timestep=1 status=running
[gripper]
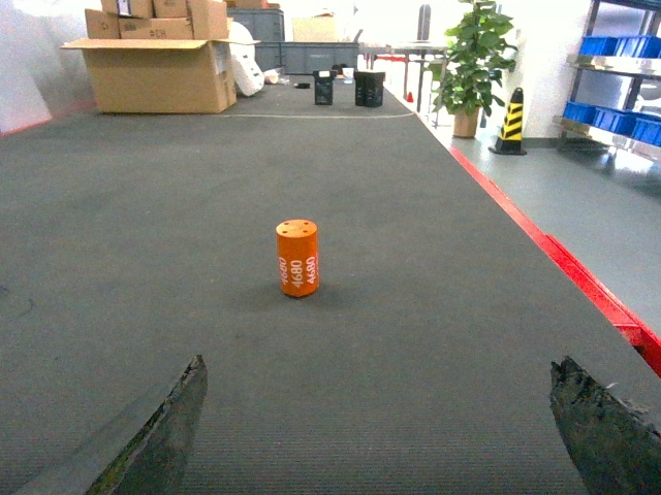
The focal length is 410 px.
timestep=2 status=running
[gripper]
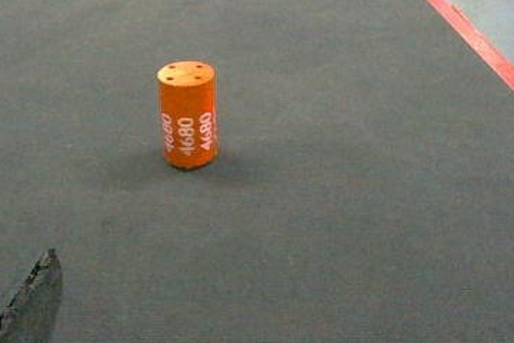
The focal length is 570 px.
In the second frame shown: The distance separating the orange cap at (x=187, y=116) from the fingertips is 13.6 inches.
